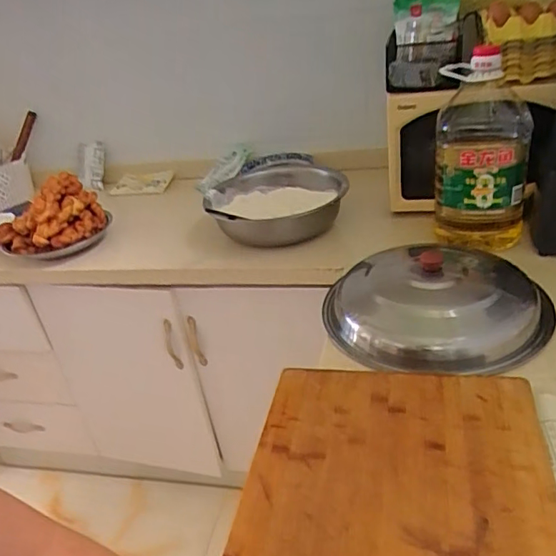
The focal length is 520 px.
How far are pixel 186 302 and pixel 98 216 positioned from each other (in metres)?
0.332

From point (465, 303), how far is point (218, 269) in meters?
0.497

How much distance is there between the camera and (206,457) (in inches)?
55.87

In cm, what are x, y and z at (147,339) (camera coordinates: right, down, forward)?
(-30.1, 14.1, 120.5)

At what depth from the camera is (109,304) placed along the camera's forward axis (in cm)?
117.5

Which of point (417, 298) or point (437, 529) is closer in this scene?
point (437, 529)

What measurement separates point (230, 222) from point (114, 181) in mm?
688

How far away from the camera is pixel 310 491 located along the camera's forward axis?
1.806ft

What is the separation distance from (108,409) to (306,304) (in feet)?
2.308

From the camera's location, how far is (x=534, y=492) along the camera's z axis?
510 mm

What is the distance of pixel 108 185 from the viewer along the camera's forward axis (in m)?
1.554

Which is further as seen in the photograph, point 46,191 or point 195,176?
point 195,176

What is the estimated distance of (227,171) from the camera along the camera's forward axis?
4.579 feet

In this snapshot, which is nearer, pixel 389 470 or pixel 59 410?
pixel 389 470

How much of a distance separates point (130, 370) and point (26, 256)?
364 mm

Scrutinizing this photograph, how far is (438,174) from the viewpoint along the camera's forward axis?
868 mm

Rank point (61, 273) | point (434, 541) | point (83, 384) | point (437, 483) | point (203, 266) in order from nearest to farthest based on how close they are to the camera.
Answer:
point (434, 541)
point (437, 483)
point (203, 266)
point (61, 273)
point (83, 384)

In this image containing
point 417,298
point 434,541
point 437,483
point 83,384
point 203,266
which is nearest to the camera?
point 434,541

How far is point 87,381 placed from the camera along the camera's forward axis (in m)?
1.363

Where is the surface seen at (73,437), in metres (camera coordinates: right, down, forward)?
(-0.577, 0.452, 1.476)

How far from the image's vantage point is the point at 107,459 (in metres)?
1.494

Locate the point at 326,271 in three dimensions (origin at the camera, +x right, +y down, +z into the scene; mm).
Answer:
(89, -11, 961)

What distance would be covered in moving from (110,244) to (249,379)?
54.9 cm
